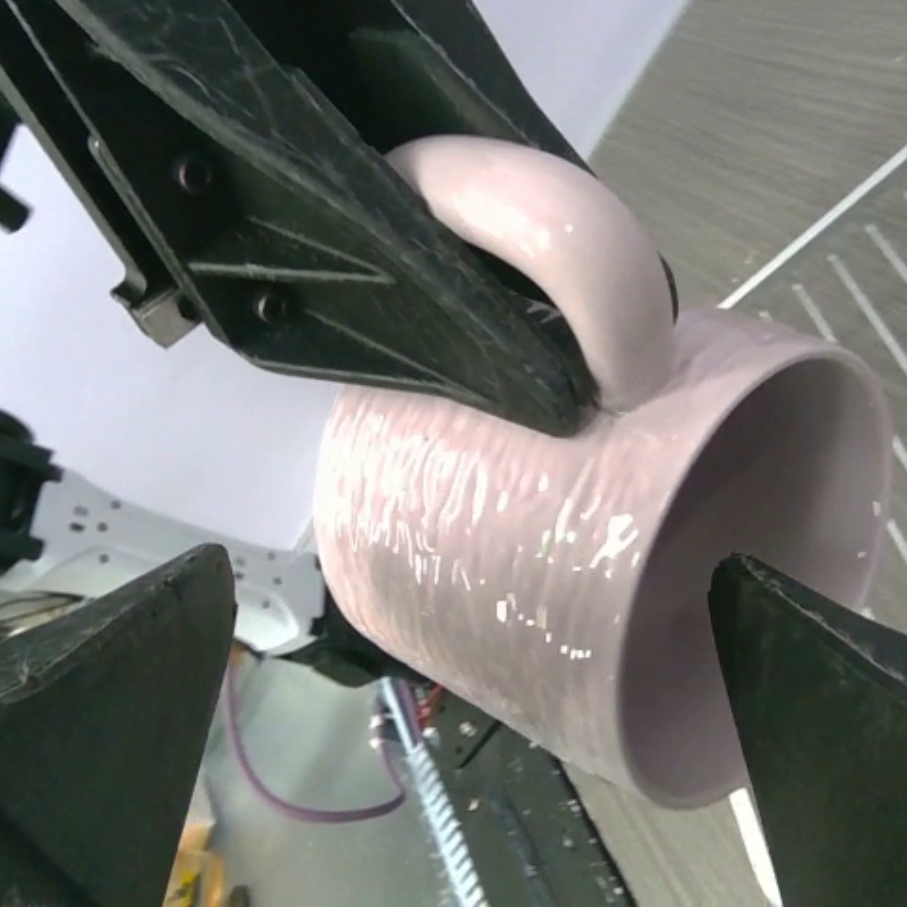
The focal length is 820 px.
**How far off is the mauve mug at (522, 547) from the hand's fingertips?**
That's about 0.017 m.

